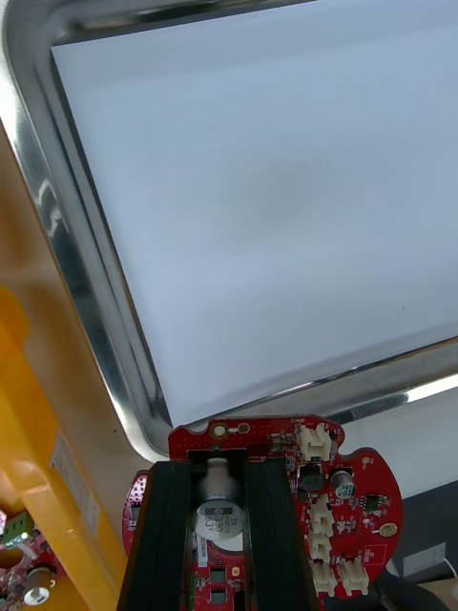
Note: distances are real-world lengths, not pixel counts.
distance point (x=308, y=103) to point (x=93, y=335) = 6.3 in
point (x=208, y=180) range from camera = 7.7 in
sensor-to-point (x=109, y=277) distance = 7.5 in
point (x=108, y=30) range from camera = 6.4 in
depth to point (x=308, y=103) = 7.5 in
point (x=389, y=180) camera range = 8.5 in
